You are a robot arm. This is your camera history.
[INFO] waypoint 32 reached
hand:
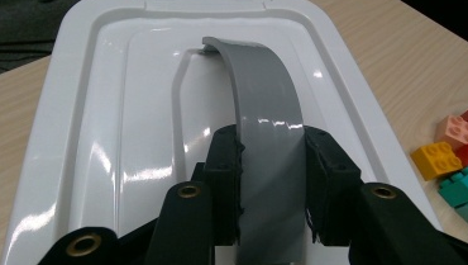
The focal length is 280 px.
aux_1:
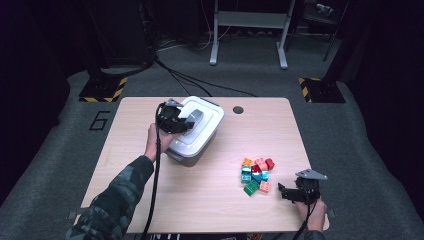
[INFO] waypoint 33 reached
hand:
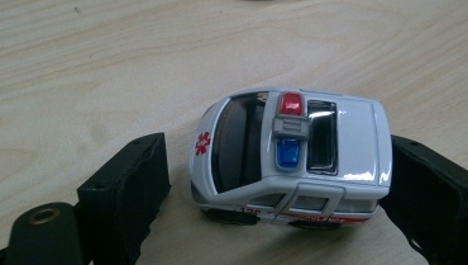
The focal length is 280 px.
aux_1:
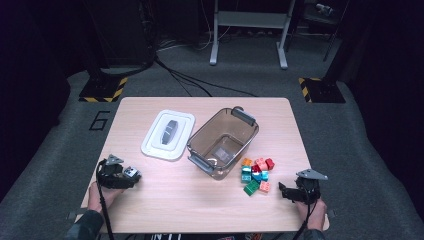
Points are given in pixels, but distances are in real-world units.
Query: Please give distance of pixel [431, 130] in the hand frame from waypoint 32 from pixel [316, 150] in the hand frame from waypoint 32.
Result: 11.8 in
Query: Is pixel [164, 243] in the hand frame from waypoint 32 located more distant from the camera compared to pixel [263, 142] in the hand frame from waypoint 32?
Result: no
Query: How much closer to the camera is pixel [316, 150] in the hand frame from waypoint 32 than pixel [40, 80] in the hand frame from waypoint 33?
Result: 1.6 in
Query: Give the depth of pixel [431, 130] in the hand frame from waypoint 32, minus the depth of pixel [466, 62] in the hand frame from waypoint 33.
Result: 6.9 in
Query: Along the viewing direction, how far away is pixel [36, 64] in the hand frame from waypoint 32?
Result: 12.7 in
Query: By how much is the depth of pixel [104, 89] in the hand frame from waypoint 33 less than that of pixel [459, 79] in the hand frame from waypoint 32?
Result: 9.1 in
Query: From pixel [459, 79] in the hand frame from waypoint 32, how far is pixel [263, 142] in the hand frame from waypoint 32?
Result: 15.8 in
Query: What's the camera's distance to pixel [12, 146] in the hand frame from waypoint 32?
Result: 10.4 in
